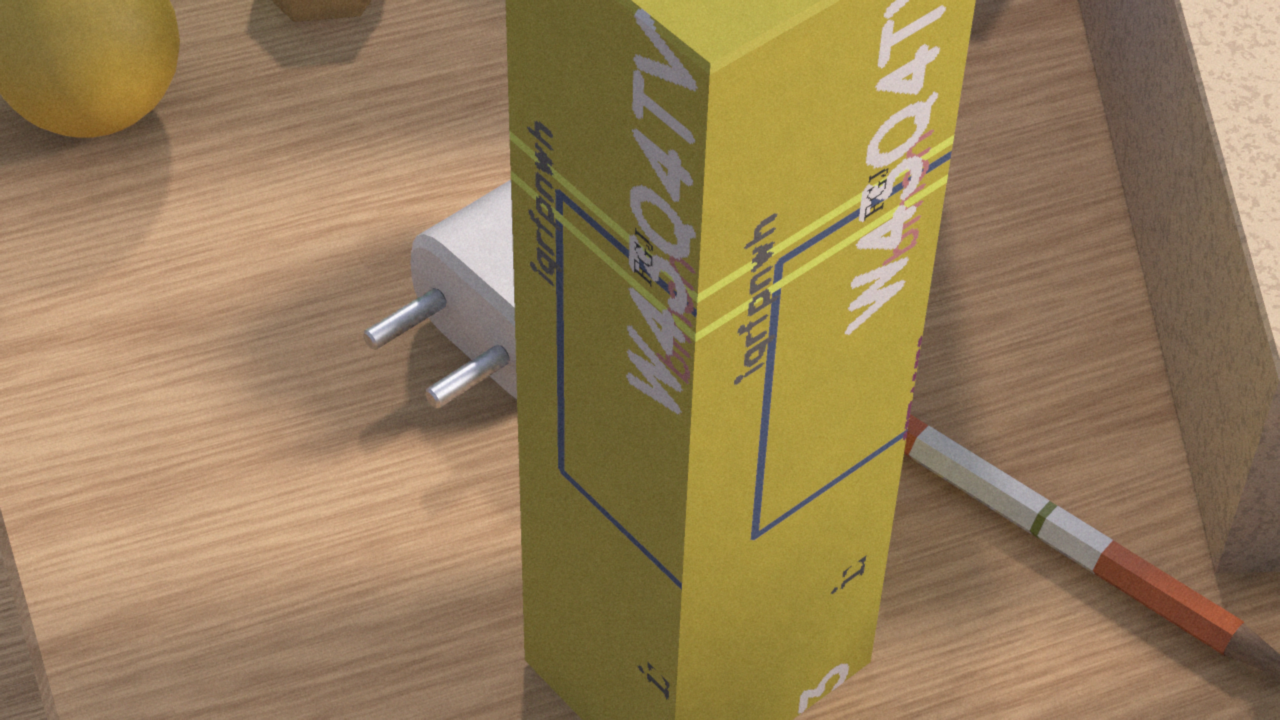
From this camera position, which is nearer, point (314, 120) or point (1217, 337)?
point (1217, 337)

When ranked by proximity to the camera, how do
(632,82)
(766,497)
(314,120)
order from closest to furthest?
(632,82)
(766,497)
(314,120)

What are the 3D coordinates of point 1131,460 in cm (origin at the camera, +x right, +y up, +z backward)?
(9.3, -1.9, -47.3)

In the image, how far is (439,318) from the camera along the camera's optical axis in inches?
19.13

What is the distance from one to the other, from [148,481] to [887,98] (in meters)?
0.196

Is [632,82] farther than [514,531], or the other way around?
[514,531]

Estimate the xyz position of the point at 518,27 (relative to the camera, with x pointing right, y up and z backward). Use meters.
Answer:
(-0.016, 0.043, -0.325)

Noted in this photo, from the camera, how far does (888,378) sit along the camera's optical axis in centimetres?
37.6

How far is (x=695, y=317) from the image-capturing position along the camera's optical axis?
1.070 ft

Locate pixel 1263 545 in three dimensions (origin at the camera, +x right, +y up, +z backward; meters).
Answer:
(0.112, -0.033, -0.449)

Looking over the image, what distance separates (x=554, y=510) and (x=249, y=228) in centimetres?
14.0

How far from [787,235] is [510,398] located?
15.9 centimetres

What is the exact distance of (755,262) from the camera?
1.075ft

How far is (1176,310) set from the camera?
479mm

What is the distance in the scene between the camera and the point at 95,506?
0.461 m

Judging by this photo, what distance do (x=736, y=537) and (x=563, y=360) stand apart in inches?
1.50

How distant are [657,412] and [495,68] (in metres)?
0.207

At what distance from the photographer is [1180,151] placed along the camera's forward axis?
47.4 cm

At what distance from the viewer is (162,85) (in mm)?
512

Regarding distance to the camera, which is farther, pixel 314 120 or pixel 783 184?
pixel 314 120

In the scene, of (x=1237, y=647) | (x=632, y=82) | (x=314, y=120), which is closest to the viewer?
(x=632, y=82)

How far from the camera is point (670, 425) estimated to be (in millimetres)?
348

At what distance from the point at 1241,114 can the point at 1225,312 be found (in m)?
0.038
